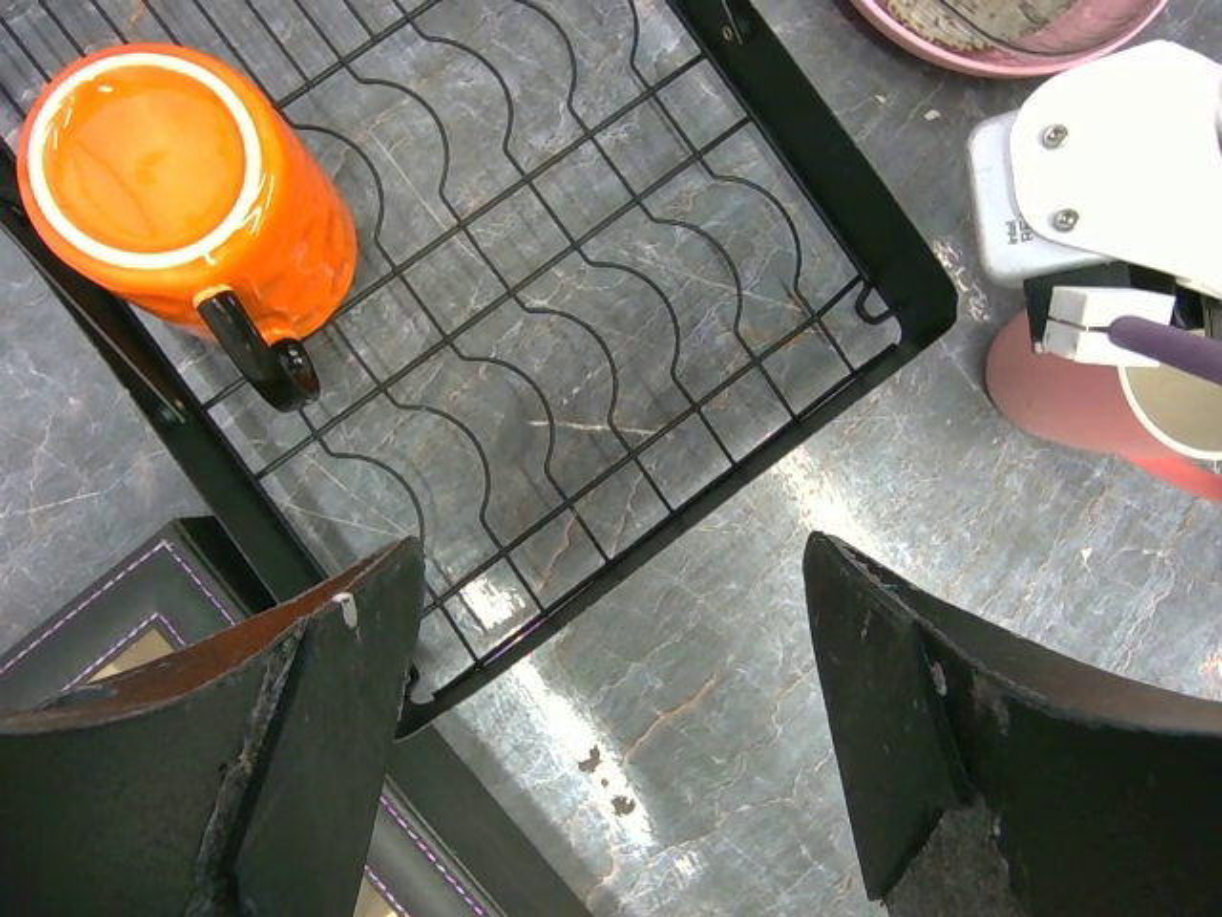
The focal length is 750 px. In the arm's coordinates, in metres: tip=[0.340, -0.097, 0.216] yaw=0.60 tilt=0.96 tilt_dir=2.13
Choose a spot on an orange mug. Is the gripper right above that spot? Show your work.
Orange mug: pixel (167, 182)
Spot straight below the gripper: (597, 534)
Offset right in the image ≈ -0.140 m
Offset up in the image ≈ 0.115 m
Image right, in the arm's axes = (cos(yaw), sin(yaw)) = (cos(0.60), sin(0.60)) = (0.825, 0.565)
Image up, in the arm's axes = (-sin(yaw), cos(yaw)) = (-0.565, 0.825)
Move = offset right * image right + offset up * image up = -0.140 * (0.825, 0.565) + 0.115 * (-0.565, 0.825) = (-0.180, 0.016) m
New position = tip + move = (0.340, -0.097) + (-0.180, 0.016) = (0.160, -0.081) m
Length of the move = sqrt((-0.180)^2 + 0.016^2) = 0.181 m
Lined up (within 0.02 m)? 0.181 >= 0.02, so no
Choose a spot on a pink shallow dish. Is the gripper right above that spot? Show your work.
Pink shallow dish: pixel (1054, 46)
Spot straight below the gripper: (597, 534)
Offset right in the image ≈ 0.221 m
Offset up in the image ≈ 0.233 m
Image right, in the arm's axes = (cos(yaw), sin(yaw)) = (cos(0.60), sin(0.60)) = (0.825, 0.565)
Image up, in the arm's axes = (-sin(yaw), cos(yaw)) = (-0.565, 0.825)
Move = offset right * image right + offset up * image up = 0.221 * (0.825, 0.565) + 0.233 * (-0.565, 0.825) = (0.051, 0.317) m
New position = tip + move = (0.340, -0.097) + (0.051, 0.317) = (0.391, 0.220) m
Length of the move = sqrt(0.051^2 + 0.317^2) = 0.321 m
Lined up (within 0.02 m)? 0.321 >= 0.02, so no
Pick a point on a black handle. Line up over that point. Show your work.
Black handle: pixel (281, 373)
Spot straight below the gripper: (597, 534)
Offset right in the image ≈ -0.119 m
Offset up in the image ≈ 0.062 m
Image right, in the arm's axes = (cos(yaw), sin(yaw)) = (cos(0.60), sin(0.60)) = (0.825, 0.565)
Image up, in the arm's axes = (-sin(yaw), cos(yaw)) = (-0.565, 0.825)
Move = offset right * image right + offset up * image up = -0.119 * (0.825, 0.565) + 0.062 * (-0.565, 0.825) = (-0.133, -0.016) m
New position = tip + move = (0.340, -0.097) + (-0.133, -0.016) = (0.207, -0.113) m
Length of the move = sqrt((-0.133)^2 + (-0.016)^2) = 0.134 m
Lined up already (within 0.02 m)? 0.134 >= 0.02, so no
